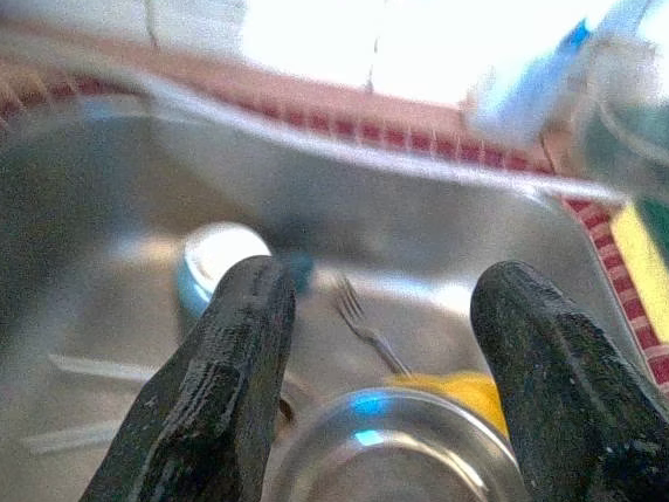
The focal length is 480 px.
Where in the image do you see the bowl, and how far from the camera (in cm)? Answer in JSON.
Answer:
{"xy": [381, 468], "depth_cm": 26.1}

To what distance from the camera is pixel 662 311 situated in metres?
0.23

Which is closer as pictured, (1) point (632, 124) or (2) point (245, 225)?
(1) point (632, 124)

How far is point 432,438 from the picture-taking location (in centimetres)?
26.6

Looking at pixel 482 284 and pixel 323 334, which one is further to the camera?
pixel 323 334

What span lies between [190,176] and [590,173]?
291 mm

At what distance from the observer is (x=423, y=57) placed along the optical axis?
0.38 meters

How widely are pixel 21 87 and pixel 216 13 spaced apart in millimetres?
150

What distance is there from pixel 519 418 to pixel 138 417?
0.200 ft

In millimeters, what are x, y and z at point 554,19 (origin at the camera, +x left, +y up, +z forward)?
(-141, 148, 297)

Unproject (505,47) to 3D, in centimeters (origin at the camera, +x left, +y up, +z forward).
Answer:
(-11.5, 13.6, 31.2)

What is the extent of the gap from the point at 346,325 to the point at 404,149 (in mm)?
153

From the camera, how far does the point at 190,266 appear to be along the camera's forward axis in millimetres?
302

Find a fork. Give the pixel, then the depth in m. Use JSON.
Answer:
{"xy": [366, 332], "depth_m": 0.391}

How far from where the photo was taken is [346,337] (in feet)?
1.27

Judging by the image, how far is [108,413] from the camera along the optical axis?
310 mm

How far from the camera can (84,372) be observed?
326 mm

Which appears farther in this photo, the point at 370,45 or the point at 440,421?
the point at 370,45

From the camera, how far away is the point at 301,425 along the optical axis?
25.7 cm
